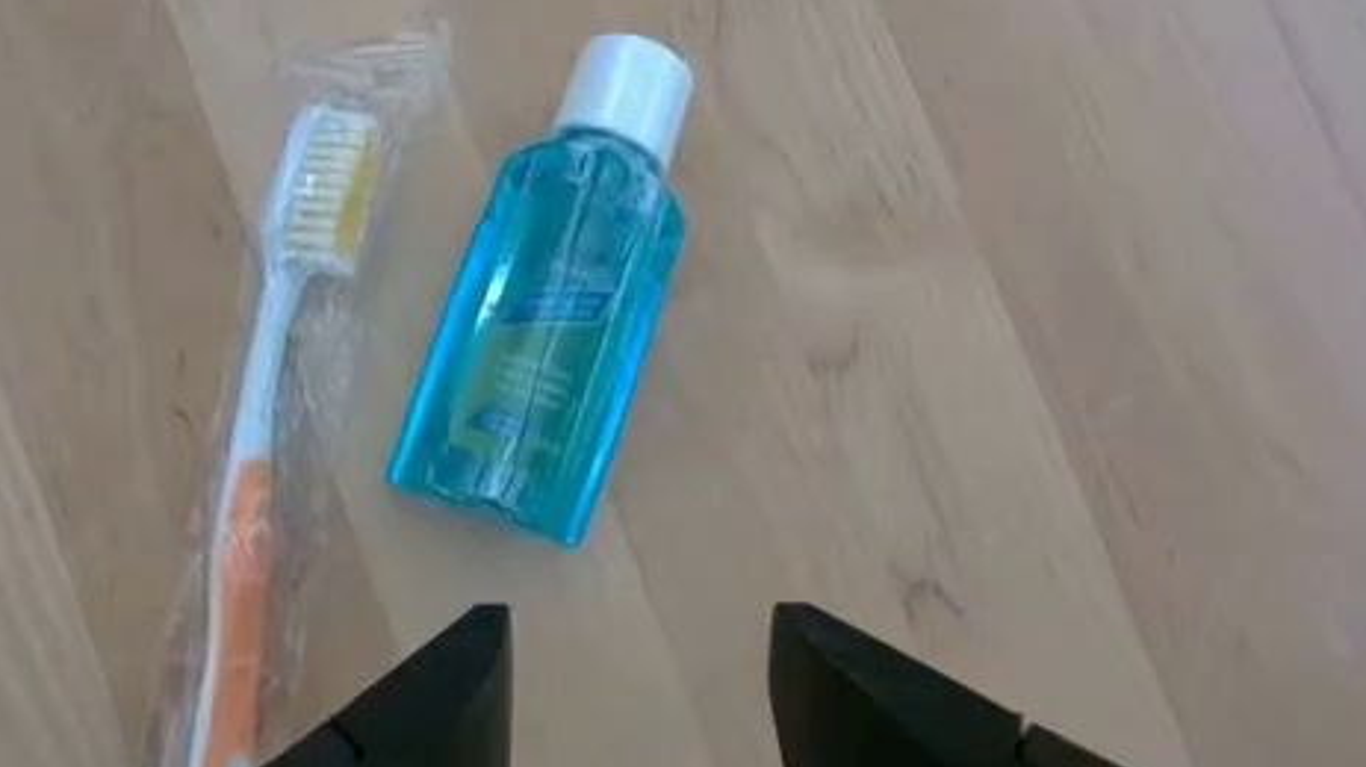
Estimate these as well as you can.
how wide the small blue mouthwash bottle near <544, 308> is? 4 cm.
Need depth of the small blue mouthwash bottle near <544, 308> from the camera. 16 cm.
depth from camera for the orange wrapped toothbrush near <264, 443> 17 cm.
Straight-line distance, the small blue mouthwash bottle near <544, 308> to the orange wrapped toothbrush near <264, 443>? 5 cm.
